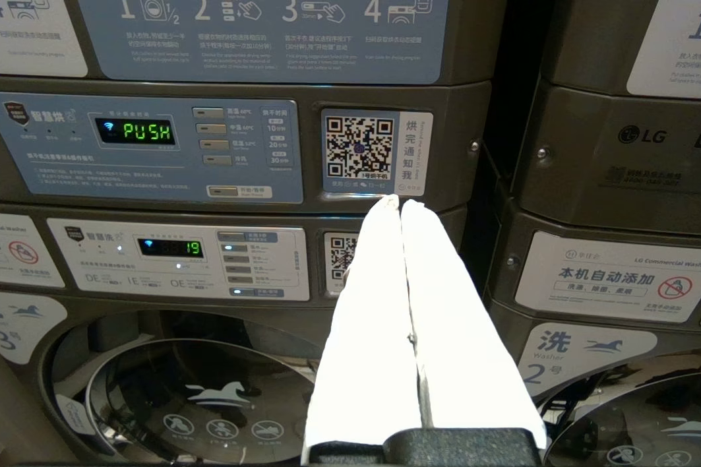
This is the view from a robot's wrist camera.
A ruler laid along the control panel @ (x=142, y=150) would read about 11.0 inches.
